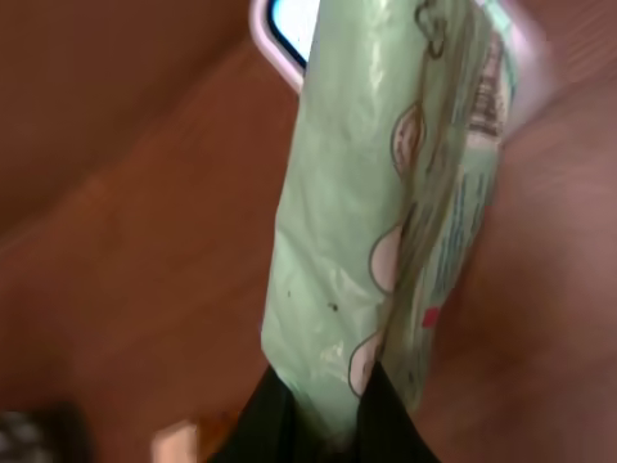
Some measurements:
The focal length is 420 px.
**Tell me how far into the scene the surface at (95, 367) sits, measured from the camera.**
0.384 m

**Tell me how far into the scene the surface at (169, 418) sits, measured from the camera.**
0.336 m

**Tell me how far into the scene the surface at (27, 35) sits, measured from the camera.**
0.258 m

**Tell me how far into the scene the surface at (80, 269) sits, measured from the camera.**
0.401 m

